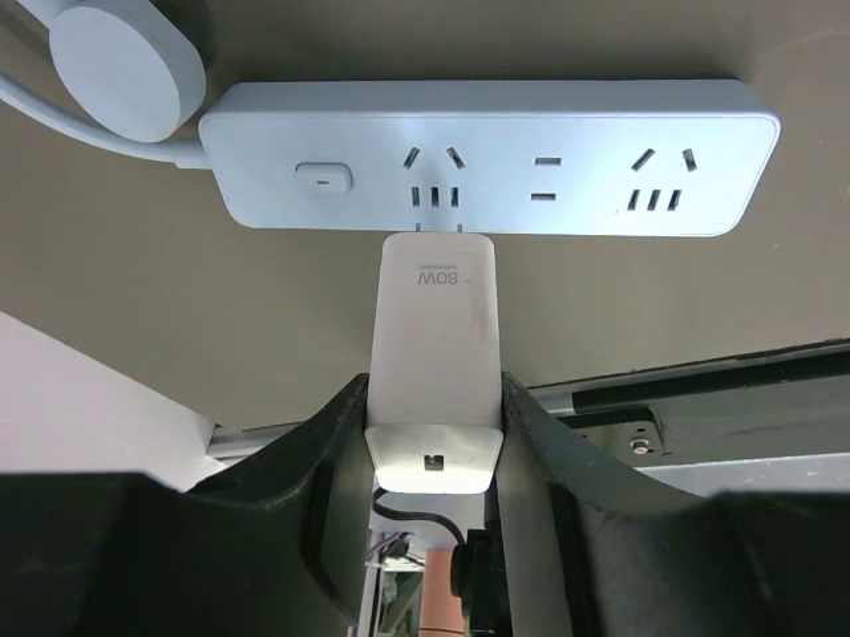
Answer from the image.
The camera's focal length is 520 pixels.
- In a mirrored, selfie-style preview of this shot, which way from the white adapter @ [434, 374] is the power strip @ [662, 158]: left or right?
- Left
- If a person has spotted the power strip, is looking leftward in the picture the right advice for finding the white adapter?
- Yes
